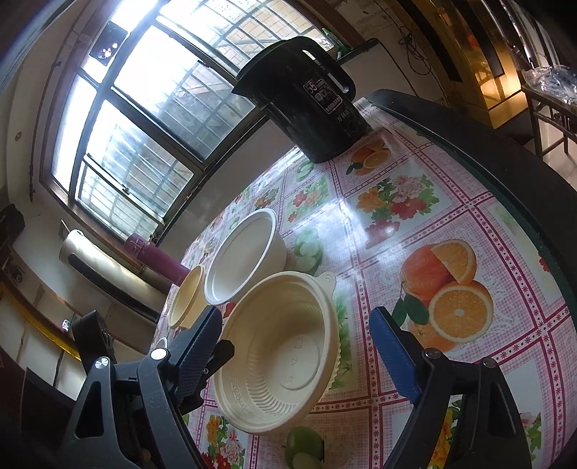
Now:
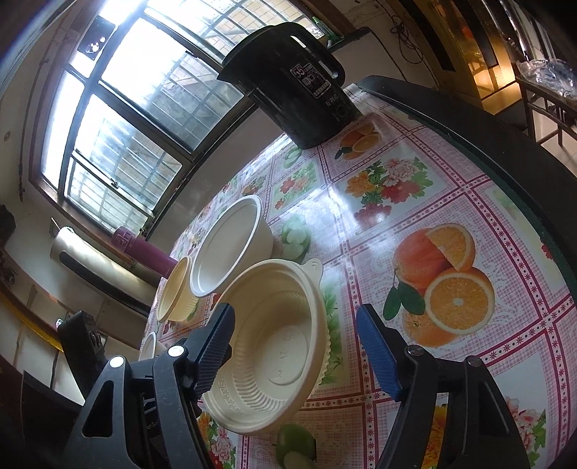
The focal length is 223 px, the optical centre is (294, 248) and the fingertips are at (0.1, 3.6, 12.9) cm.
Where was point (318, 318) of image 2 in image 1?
[331, 327]
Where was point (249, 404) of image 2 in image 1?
[261, 408]
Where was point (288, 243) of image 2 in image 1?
[301, 255]
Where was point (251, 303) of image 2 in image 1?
[264, 312]
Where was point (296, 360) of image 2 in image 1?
[307, 366]
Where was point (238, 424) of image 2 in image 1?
[249, 425]
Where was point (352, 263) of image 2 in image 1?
[362, 276]
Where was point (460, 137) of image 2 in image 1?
[466, 155]
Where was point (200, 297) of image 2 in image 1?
[215, 305]
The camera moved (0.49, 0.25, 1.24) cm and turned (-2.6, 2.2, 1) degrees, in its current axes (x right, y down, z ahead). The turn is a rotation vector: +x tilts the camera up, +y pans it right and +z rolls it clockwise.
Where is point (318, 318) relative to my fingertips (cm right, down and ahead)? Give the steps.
Same point in image 1: (331, 327)
Lens distortion: small
With the camera's turn undone = (331, 327) rotated by (2.6, -2.2, -1) degrees = (323, 315)
Disparity in x = 323 − 318 = 5 px, too small to triangulate
Estimated depth ≈ 12.5 cm
Right of the camera ≈ 1.4 cm
Down from the camera ≈ 4.1 cm
From the fingertips = (right, down, depth) − fingertips = (1.4, 4.1, 12.5) − (0.1, 3.6, 12.9) = (1.3, 0.5, -0.4) cm
Would closing now pinch that exact spot? yes
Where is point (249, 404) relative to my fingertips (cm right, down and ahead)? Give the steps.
Same point in image 1: (261, 408)
Lens distortion: too large to triangulate
Estimated depth ≈ 15.5 cm
Right of the camera ≈ -3.9 cm
Down from the camera ≈ 13.5 cm
From the fingertips = (right, down, depth) − fingertips = (-3.9, 13.5, 15.5) − (0.1, 3.6, 12.9) = (-4.0, 9.9, 2.6) cm
Would closing now pinch that exact spot? no
